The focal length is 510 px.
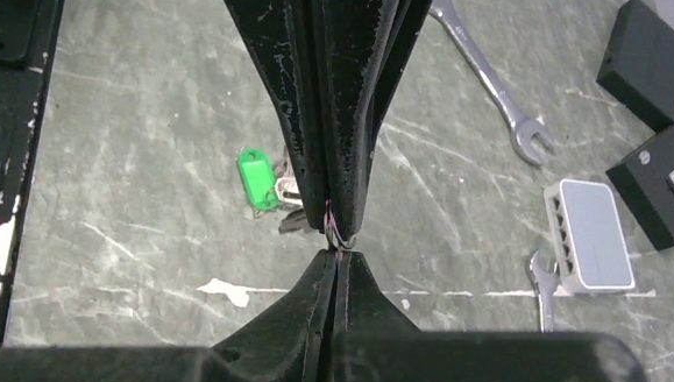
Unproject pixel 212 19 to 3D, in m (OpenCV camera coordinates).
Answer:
(-0.099, -0.136, 0.408)

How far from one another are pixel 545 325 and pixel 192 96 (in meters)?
0.341

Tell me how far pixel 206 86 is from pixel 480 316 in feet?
0.915

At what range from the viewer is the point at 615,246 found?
1.497ft

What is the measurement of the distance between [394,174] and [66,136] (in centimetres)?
23.9

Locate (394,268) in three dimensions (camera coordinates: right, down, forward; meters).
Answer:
(0.044, 0.060, 0.387)

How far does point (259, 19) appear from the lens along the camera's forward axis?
98 mm

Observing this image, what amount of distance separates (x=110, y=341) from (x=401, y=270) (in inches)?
8.08

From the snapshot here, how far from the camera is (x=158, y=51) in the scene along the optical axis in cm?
38.1

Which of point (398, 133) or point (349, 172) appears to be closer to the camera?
point (349, 172)

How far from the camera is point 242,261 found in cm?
34.7

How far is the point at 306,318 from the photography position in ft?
0.304

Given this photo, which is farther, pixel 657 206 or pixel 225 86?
pixel 657 206

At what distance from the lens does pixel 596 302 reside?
0.453 meters

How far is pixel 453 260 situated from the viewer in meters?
0.410

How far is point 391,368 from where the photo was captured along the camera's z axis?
0.107 ft

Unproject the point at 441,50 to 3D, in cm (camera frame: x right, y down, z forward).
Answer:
(10.3, -13.7, 49.3)

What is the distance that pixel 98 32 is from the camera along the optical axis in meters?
0.369

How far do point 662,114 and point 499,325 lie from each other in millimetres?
351

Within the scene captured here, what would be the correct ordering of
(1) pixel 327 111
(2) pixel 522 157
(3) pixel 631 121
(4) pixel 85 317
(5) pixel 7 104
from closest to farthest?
(1) pixel 327 111
(4) pixel 85 317
(5) pixel 7 104
(2) pixel 522 157
(3) pixel 631 121

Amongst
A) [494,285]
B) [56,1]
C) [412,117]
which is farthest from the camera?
[412,117]

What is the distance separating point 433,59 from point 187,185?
10.46 inches

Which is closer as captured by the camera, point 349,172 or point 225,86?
point 349,172
